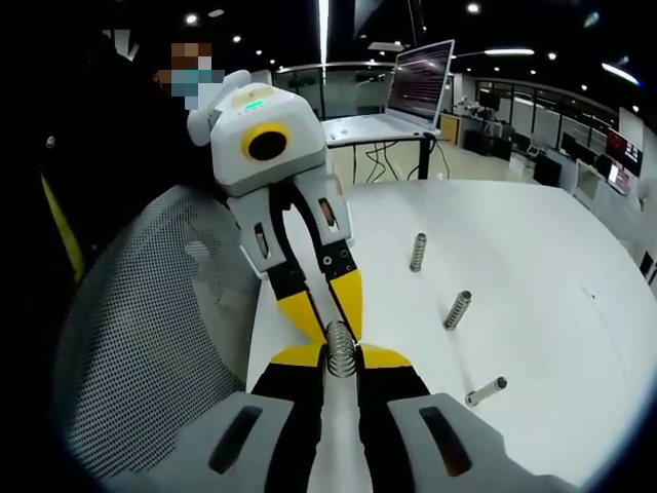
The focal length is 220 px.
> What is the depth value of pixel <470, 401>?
around 14.4 centimeters
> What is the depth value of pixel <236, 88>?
around 10.2 centimeters
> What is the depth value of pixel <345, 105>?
around 472.7 centimeters
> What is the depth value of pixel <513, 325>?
around 20.0 centimeters
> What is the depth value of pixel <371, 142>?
around 41.5 centimeters
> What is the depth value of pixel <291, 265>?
around 14.0 centimeters
